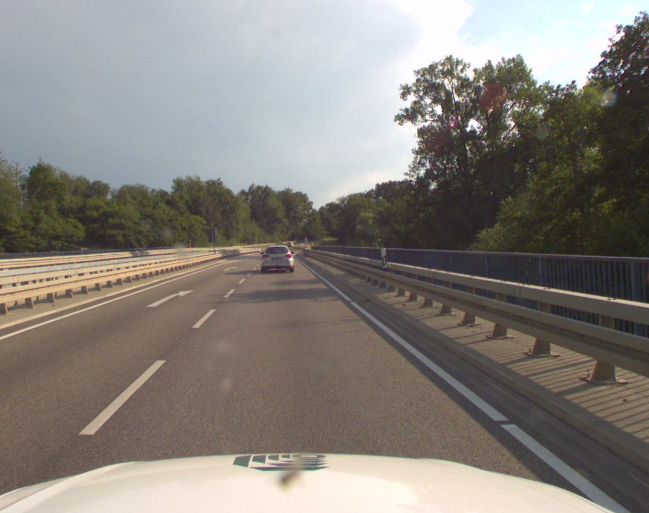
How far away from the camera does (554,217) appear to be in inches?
1303

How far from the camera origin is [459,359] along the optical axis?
7.44 meters

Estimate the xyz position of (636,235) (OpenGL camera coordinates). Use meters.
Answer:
(11.77, 0.80, -22.74)

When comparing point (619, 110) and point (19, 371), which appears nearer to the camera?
point (19, 371)

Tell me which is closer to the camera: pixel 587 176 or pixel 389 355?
pixel 389 355

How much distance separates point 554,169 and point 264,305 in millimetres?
23862

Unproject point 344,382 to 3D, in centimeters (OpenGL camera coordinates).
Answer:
(19, -136, -627)

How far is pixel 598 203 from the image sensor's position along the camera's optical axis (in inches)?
1181

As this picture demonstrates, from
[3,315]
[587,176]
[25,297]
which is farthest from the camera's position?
[587,176]

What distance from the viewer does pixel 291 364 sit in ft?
23.1

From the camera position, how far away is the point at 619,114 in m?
26.1

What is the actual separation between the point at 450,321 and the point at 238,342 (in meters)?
3.78

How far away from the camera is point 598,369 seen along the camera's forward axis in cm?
589

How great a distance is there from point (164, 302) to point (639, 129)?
74.4ft

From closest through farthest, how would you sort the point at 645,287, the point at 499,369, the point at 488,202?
1. the point at 499,369
2. the point at 645,287
3. the point at 488,202

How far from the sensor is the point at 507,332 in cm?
856

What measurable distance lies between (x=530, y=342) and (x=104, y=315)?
8.48 meters

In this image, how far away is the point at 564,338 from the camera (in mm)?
5993

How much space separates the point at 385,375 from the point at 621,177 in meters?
27.5

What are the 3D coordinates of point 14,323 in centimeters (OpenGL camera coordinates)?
(-616, -132, -1067)

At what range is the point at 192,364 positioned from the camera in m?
7.05

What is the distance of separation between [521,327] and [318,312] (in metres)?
5.80

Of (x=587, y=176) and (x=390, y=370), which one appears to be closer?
(x=390, y=370)
